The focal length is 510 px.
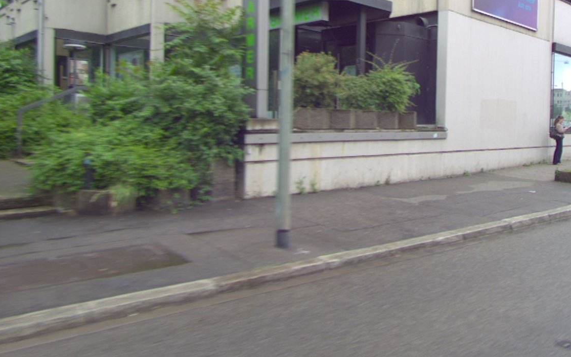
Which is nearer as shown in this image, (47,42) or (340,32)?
(340,32)

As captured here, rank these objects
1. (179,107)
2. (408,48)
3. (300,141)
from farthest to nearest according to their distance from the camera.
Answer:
(408,48) → (300,141) → (179,107)

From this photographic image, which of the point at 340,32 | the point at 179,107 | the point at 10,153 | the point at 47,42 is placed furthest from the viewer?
the point at 47,42

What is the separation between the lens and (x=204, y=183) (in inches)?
327

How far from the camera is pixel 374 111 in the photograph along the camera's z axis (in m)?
10.6

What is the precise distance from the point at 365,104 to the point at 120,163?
17.4 ft

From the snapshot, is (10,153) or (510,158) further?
(510,158)

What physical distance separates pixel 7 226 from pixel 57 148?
1413 millimetres

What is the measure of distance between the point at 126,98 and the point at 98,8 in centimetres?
1147

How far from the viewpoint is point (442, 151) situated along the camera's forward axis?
40.6 feet

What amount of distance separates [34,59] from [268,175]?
12310 mm

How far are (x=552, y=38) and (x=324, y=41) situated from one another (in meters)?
8.38

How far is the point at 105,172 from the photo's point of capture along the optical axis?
7464mm

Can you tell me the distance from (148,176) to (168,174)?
12.0 inches

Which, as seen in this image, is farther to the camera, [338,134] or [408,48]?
[408,48]

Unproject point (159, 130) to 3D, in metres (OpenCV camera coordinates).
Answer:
(-1.98, -0.76, 8.36)

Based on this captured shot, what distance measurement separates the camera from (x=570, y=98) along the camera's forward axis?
1764cm

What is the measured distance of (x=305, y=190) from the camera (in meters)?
9.56

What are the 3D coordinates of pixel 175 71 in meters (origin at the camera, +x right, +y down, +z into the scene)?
(-2.01, -1.93, 9.57)

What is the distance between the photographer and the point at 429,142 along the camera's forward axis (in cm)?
1199

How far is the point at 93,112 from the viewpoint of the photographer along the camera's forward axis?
910cm

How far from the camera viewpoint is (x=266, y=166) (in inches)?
356

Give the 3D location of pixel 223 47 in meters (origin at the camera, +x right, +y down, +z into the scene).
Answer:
(-1.07, -2.19, 8.85)
